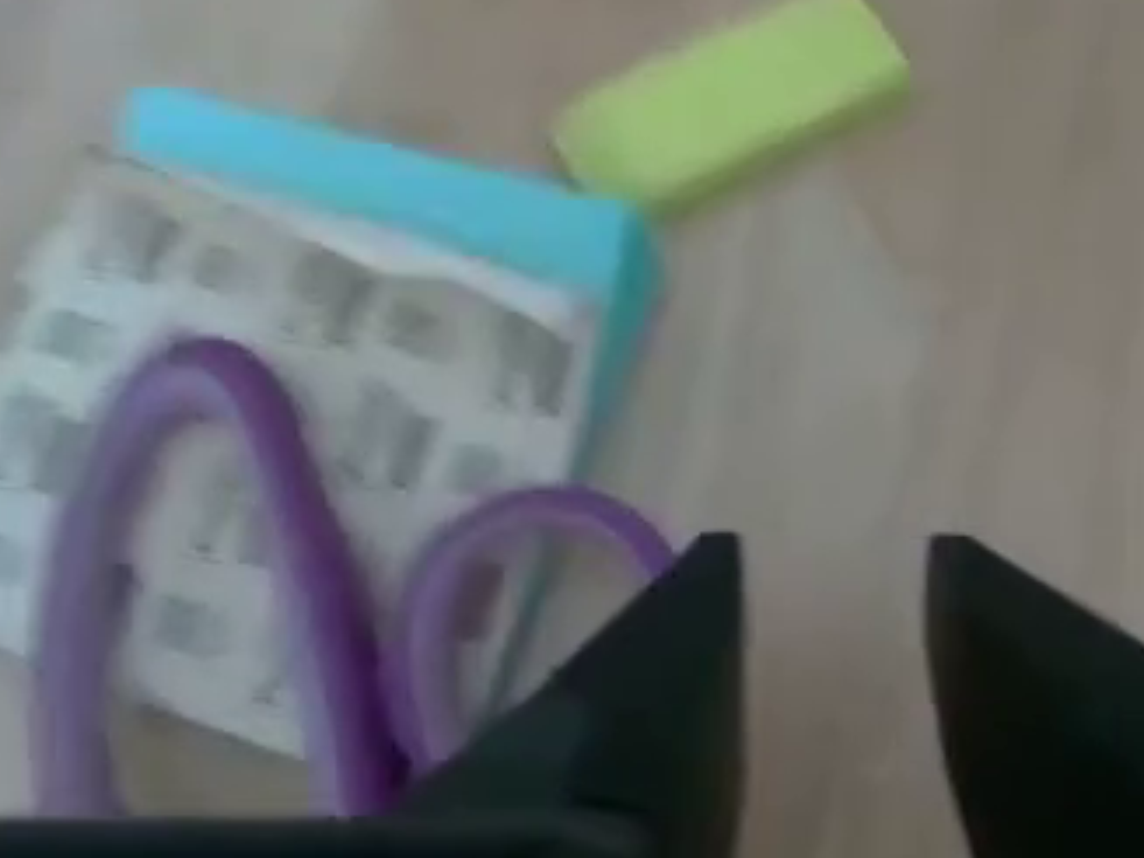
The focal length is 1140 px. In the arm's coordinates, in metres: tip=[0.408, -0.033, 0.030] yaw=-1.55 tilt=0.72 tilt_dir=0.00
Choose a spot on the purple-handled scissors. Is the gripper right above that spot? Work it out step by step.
Purple-handled scissors: pixel (383, 716)
Where the gripper would land: (813, 645)
Error right in the picture ~ -0.050 m
Error up in the picture ~ -0.009 m
Picture right, in the arm's axes = (cos(yaw), sin(yaw)) = (cos(-1.55), sin(-1.55)) = (0.021, -1.000)
Picture up, in the arm's axes = (-sin(yaw), cos(yaw)) = (1.000, 0.021)
Move = error right * picture right + error up * picture up = -0.050 * (0.021, -1.000) + (-0.009) * (1.000, 0.021) = (-0.010, 0.050) m
Target = tip + move = (0.408, -0.033) + (-0.010, 0.050) = (0.398, 0.017) m
Length of the move = sqrt((-0.010)**2 + 0.050**2) = 0.051 m
Lined up (within 0.02 m)? 0.051 >= 0.02, so no
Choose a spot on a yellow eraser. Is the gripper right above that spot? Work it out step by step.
Yellow eraser: pixel (771, 82)
Where the gripper would land: (813, 645)
Error right in the picture ~ -0.004 m
Error up in the picture ~ 0.078 m
Picture right, in the arm's axes = (cos(yaw), sin(yaw)) = (cos(-1.55), sin(-1.55)) = (0.021, -1.000)
Picture up, in the arm's axes = (-sin(yaw), cos(yaw)) = (1.000, 0.021)
Move = error right * picture right + error up * picture up = -0.004 * (0.021, -1.000) + 0.078 * (1.000, 0.021) = (0.078, 0.006) m
Target = tip + move = (0.408, -0.033) + (0.078, 0.006) = (0.486, -0.027) m
Length of the move = sqrt(0.078**2 + 0.006**2) = 0.078 m
Lined up (within 0.02 m)? 0.078 >= 0.02, so no
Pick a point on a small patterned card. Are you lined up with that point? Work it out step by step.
Small patterned card: pixel (428, 351)
Where the gripper would land: (813, 645)
Error right in the picture ~ -0.048 m
Error up in the picture ~ 0.035 m
Picture right, in the arm's axes = (cos(yaw), sin(yaw)) = (cos(-1.55), sin(-1.55)) = (0.021, -1.000)
Picture up, in the arm's axes = (-sin(yaw), cos(yaw)) = (1.000, 0.021)
Move = error right * picture right + error up * picture up = -0.048 * (0.021, -1.000) + 0.035 * (1.000, 0.021) = (0.034, 0.049) m
Target = tip + move = (0.408, -0.033) + (0.034, 0.049) = (0.442, 0.016) m
Length of the move = sqrt(0.034**2 + 0.049**2) = 0.060 m
Lined up (within 0.02 m)? 0.060 >= 0.02, so no
